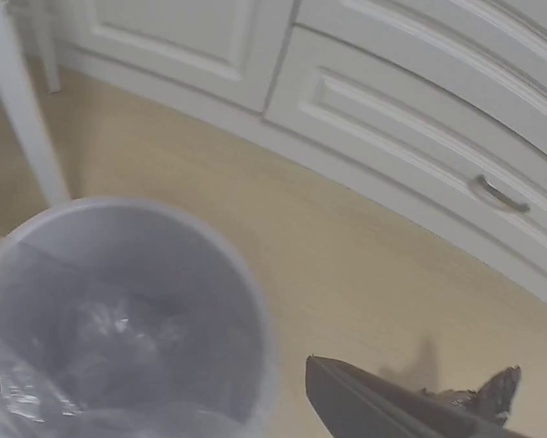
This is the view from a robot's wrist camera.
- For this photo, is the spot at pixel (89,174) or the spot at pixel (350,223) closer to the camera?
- The spot at pixel (89,174).
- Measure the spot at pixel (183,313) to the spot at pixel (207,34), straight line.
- 40.3 cm.
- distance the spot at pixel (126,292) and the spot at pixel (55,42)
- 57.6 cm.
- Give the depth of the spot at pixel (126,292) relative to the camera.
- 37.0 cm.
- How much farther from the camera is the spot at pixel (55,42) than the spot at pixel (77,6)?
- 8.6 cm.
